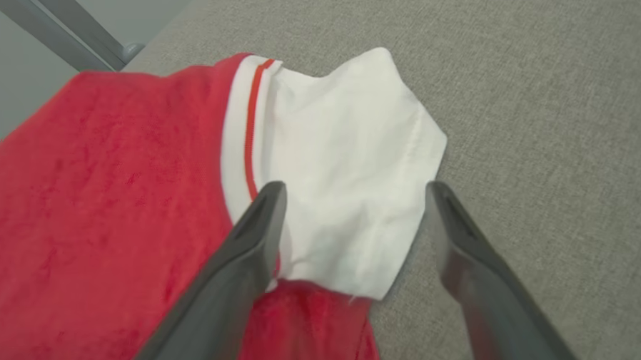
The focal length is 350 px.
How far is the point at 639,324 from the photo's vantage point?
0.406 ft

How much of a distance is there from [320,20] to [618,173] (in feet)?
0.657

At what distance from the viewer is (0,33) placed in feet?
1.483

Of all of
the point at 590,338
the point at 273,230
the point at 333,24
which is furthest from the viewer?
the point at 333,24

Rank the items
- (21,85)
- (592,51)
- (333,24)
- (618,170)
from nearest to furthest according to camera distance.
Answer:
(618,170), (592,51), (333,24), (21,85)

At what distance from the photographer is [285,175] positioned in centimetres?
15.6

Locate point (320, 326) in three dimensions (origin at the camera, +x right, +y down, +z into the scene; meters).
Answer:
(0.000, 0.056, 0.133)

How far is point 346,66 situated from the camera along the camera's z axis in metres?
0.180

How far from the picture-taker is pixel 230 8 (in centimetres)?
29.5

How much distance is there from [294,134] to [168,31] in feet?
0.789

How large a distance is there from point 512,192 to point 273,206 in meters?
0.118

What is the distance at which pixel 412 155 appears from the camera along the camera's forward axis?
161 millimetres

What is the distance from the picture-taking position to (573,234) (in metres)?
0.141

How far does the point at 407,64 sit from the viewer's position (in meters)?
0.202

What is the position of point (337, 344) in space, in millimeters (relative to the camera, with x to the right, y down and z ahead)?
(7, 62, 132)

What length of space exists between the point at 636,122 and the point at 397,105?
116 mm

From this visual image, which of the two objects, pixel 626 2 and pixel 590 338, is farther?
pixel 626 2

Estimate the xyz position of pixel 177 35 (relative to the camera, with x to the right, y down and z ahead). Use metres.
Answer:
(-0.126, -0.128, 0.310)

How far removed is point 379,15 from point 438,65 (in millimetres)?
63

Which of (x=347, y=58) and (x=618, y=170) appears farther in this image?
(x=347, y=58)

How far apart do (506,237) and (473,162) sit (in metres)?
0.039

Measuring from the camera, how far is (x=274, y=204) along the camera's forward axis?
0.091m

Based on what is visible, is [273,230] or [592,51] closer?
[273,230]
